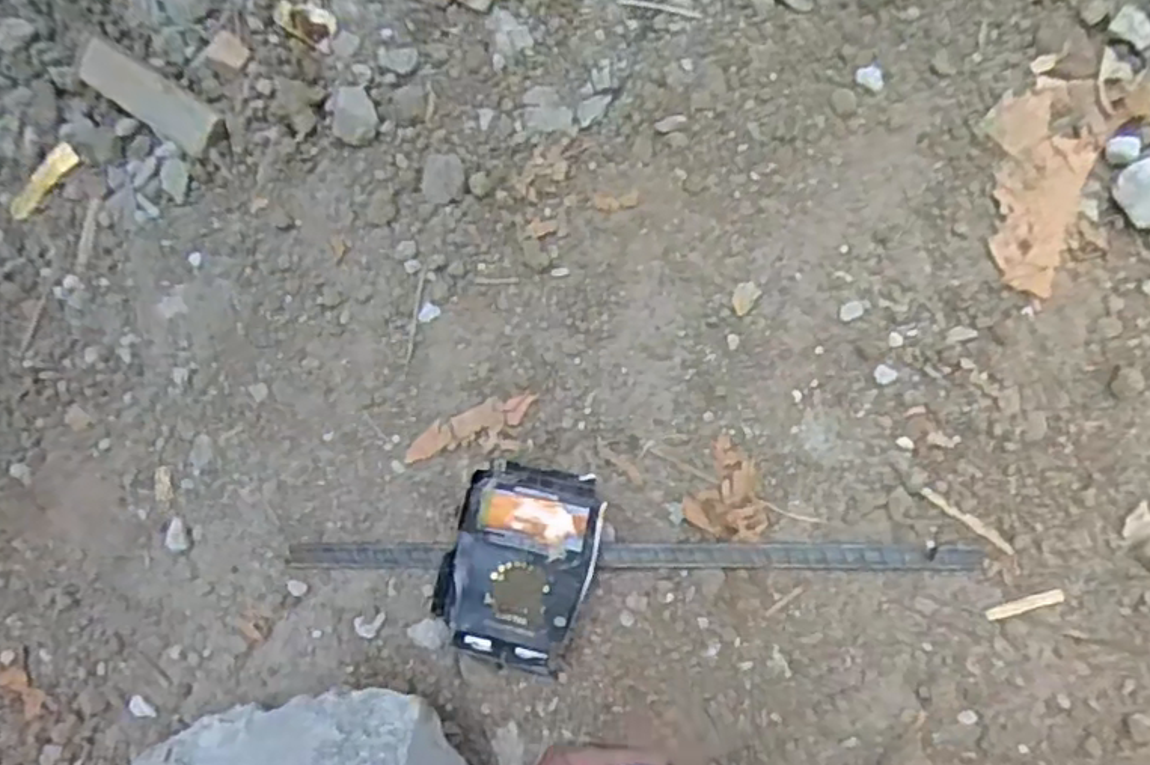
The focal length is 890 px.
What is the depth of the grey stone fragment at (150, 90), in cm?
54.4
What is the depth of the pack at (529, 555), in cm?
49.2
